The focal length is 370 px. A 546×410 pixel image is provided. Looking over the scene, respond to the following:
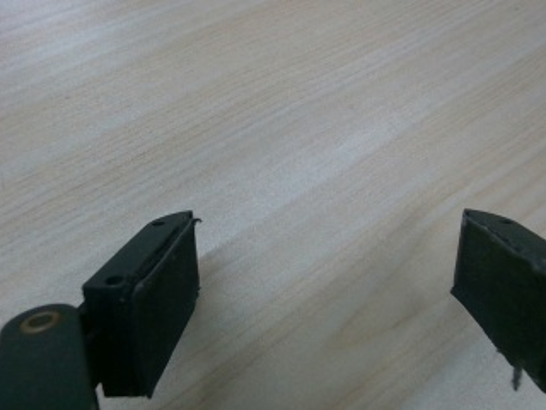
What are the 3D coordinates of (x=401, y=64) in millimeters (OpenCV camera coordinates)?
(56, -61, 157)

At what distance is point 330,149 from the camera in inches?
5.41

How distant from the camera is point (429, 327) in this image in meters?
0.113

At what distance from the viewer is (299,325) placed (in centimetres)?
11.2

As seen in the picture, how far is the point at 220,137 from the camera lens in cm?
13.7

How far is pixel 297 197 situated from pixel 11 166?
3.74 inches

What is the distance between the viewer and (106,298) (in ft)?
0.208

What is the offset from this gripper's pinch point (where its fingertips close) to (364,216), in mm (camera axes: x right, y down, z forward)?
(14, -4, 15)

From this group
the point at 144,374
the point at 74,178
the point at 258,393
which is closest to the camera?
the point at 144,374

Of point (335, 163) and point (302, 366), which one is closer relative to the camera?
point (302, 366)

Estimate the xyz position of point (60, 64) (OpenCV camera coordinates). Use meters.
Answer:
(-0.079, -0.053, 0.143)

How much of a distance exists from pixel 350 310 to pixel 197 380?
49mm

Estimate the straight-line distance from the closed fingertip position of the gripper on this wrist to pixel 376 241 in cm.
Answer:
2.2

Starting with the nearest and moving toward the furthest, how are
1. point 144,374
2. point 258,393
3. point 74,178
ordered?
1. point 144,374
2. point 258,393
3. point 74,178

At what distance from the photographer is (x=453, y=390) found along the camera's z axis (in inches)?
4.19

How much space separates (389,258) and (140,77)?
11.3 cm

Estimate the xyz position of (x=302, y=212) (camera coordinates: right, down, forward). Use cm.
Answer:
(1.0, 0.3, 12.7)

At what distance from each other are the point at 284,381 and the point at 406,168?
0.085 m

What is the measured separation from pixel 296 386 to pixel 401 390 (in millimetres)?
31

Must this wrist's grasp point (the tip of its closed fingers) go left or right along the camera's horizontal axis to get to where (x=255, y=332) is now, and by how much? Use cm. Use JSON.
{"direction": "left", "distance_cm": 2.3}

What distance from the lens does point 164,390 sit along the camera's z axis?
0.104m

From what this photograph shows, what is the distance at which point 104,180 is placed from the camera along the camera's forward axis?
5.02 inches

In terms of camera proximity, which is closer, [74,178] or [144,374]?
[144,374]

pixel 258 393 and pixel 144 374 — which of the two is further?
pixel 258 393

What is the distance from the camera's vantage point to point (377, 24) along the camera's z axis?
0.539 feet

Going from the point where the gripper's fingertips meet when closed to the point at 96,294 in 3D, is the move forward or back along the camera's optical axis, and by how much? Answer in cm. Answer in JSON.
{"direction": "back", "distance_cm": 4.9}

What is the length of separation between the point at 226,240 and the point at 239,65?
0.238 feet
